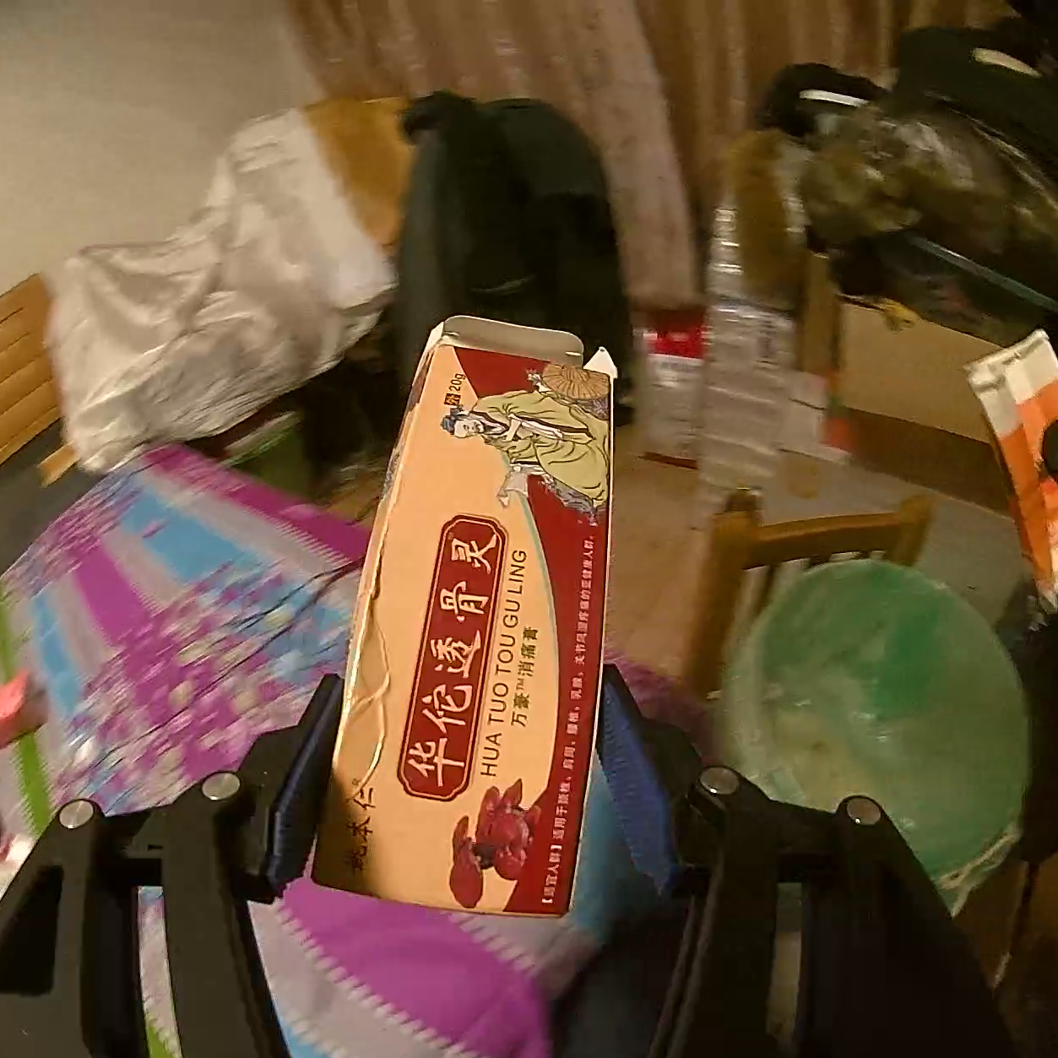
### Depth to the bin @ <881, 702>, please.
That's 35.8cm.

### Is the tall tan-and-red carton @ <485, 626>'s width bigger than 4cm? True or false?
true

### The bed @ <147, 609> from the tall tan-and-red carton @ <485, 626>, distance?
Looks like 52.0cm.

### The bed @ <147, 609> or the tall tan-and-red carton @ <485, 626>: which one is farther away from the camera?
The bed, I'd say.

